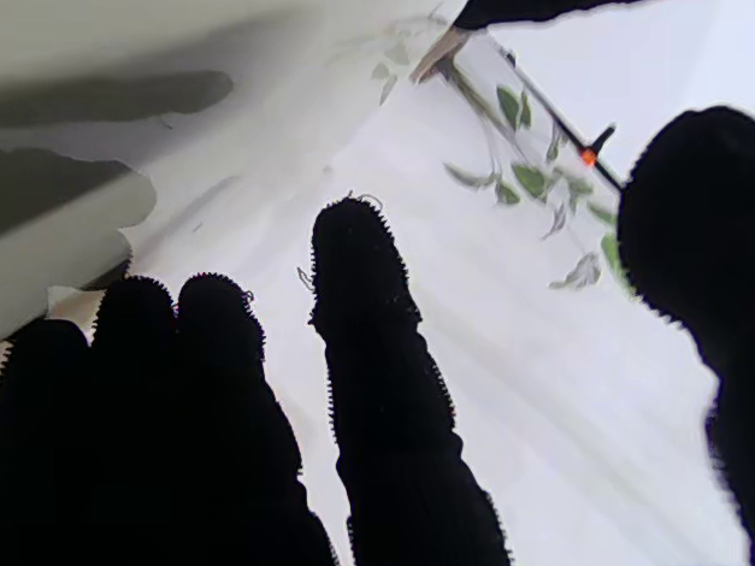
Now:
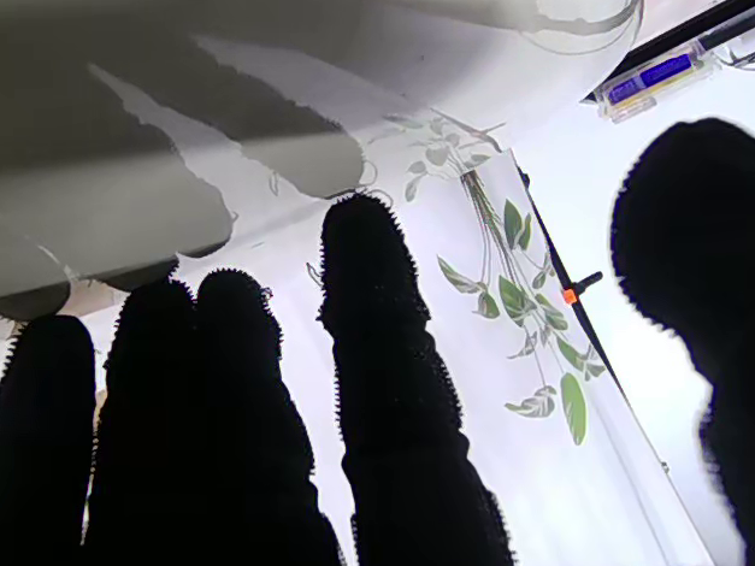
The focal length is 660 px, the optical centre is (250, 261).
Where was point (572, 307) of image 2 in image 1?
[593, 168]
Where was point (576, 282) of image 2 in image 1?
[590, 144]
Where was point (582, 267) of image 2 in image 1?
[592, 127]
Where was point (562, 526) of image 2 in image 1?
[639, 384]
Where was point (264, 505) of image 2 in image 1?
on the gripper
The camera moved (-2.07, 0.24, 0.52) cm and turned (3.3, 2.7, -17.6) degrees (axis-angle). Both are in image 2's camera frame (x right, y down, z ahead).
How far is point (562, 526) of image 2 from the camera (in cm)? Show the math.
In image 1: (639, 384)
Lens distortion: small
With the camera's turn undone = (639, 384) rotated by (-3.3, -2.7, 17.6) degrees = (545, 527)
Disparity in x = 545 - 562 = -17 px
Pixels from centre = 545 - 250 = 295 px
Depth = (focal length · move right - pixels from centre · move ahead) / disparity = (660 · (-2.07) - 295 · 0.52) / (-17) = (-1366.2 - 153.4) / (-17) = -1519.6 / (-17) = 89.4 cm
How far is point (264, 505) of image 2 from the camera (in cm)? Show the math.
In image 1: it moves with the camera, so can't triangulate
Estimated depth ≈ 9.8 cm
